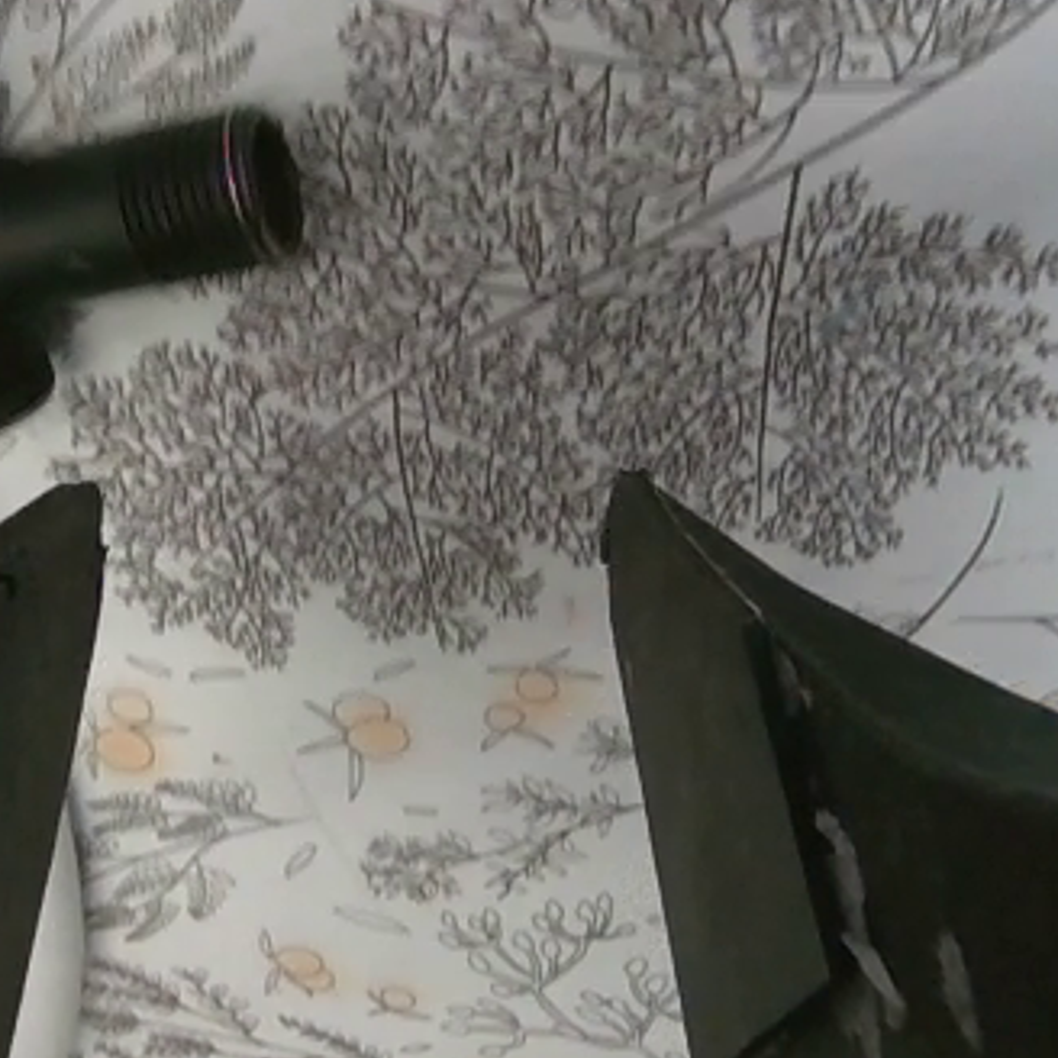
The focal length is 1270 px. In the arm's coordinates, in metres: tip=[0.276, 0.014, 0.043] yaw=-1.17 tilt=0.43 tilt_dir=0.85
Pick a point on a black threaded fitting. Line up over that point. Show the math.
Black threaded fitting: pixel (27, 227)
Going straight down, the gripper lands at: (404, 380)
Gap right in the image ≈ -0.043 m
Gap up in the image ≈ 0.028 m
Image right, in the arm's axes = (cos(yaw), sin(yaw)) = (cos(-1.17), sin(-1.17)) = (0.390, -0.921)
Image up, in the arm's axes = (-sin(yaw), cos(yaw)) = (0.921, 0.390)
Move = gap right * image right + gap up * image up = -0.043 * (0.390, -0.921) + 0.028 * (0.921, 0.390) = (0.009, 0.051) m
Target = tip + move = (0.276, 0.014) + (0.009, 0.051) = (0.285, 0.065) m
Length of the move = sqrt(0.009^2 + 0.051^2) = 0.052 m
Lined up already (within 0.02 m)? 0.052 >= 0.02, so no
